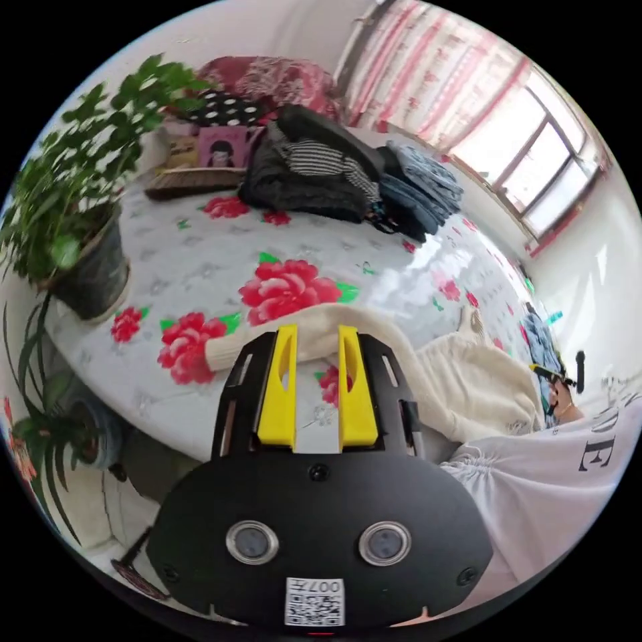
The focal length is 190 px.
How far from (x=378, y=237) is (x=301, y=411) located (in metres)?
0.615

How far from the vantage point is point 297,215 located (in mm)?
555

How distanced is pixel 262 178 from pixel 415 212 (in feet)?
1.826

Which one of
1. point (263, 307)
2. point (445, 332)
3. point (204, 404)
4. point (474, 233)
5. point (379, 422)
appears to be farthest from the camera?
point (474, 233)

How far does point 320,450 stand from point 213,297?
36.2 cm

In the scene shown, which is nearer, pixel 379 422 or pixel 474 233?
pixel 379 422

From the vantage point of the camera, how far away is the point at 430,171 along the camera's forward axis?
48.1cm

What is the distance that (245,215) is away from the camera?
49.6cm

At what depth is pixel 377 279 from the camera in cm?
50.8

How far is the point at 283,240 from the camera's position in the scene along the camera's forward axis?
482 mm

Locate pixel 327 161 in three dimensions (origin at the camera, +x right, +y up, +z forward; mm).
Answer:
(11, 463, 407)

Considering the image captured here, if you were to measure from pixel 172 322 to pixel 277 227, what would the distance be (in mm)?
382

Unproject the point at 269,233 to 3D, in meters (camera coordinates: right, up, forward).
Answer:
(-0.151, 0.263, 0.482)

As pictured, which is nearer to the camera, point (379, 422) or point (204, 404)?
point (379, 422)

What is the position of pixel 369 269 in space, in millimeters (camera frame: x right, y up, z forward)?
(132, 165, 518)

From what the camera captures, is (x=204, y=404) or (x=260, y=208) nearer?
(x=204, y=404)

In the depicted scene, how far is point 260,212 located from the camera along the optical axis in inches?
20.26

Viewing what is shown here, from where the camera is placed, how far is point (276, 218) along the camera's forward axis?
52.0 cm

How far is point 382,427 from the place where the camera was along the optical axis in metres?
0.065

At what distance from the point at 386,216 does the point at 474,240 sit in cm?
105.0

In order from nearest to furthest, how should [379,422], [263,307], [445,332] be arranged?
[379,422] < [263,307] < [445,332]

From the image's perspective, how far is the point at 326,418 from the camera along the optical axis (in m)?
0.311

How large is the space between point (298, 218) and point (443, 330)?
0.571 m
